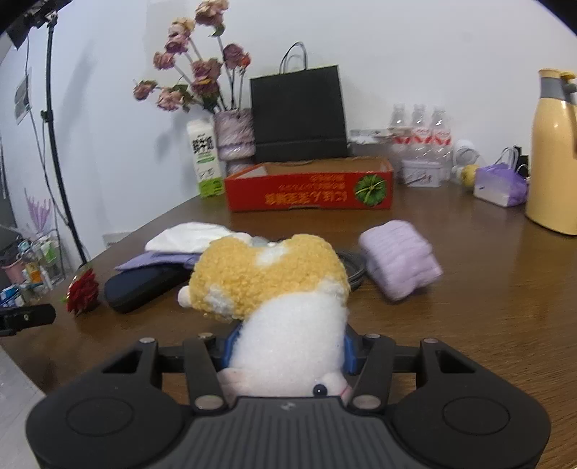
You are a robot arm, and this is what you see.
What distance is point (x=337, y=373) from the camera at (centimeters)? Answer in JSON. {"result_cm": 9.5}
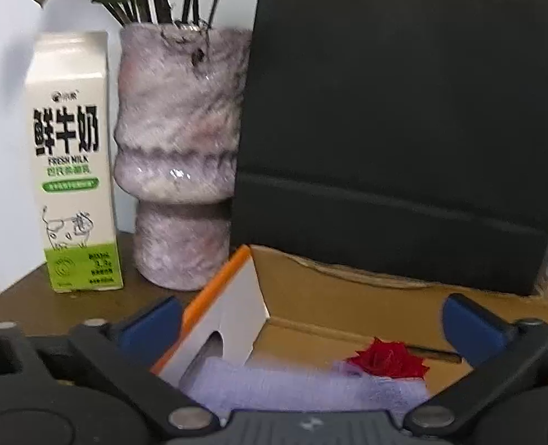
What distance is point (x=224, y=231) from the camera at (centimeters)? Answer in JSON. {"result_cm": 38.1}
